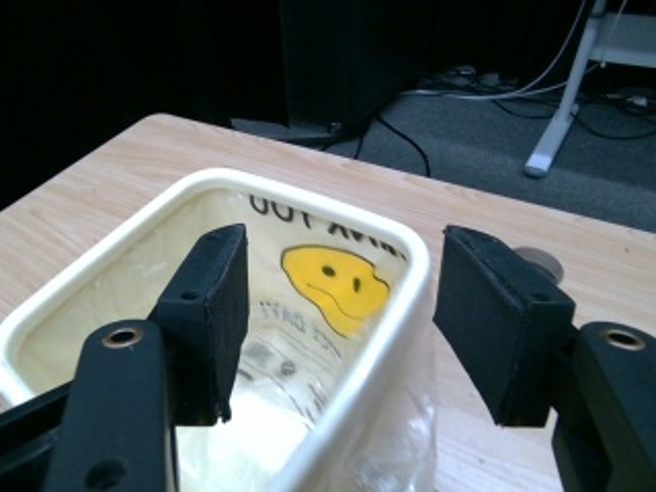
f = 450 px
Q1. Distance from camera: which is greater, pixel (x=425, y=181) or pixel (x=636, y=269)?
A1. Pixel (x=425, y=181)

Q2. Tell me how far into the scene pixel (x=466, y=201) sits, measured from the camera.
A2. 44.8 cm

Q3. What's the distance from my viewpoint to the lined white bin near (x=296, y=347)?
A3. 33.3 cm

